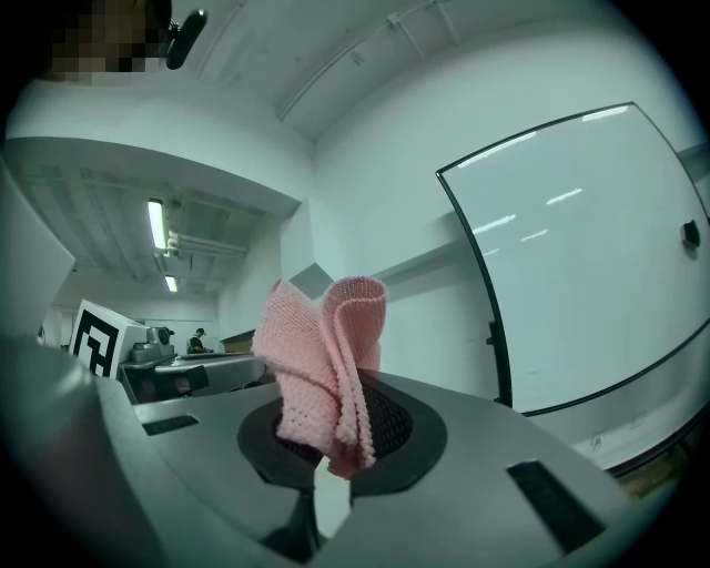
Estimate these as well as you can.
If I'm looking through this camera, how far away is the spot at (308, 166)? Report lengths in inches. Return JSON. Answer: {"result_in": 51}
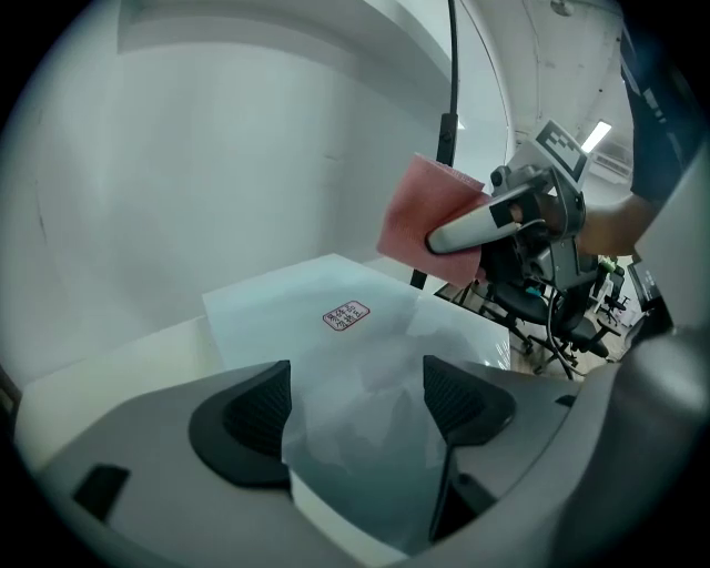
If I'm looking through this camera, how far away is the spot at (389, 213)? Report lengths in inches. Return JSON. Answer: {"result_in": 5}
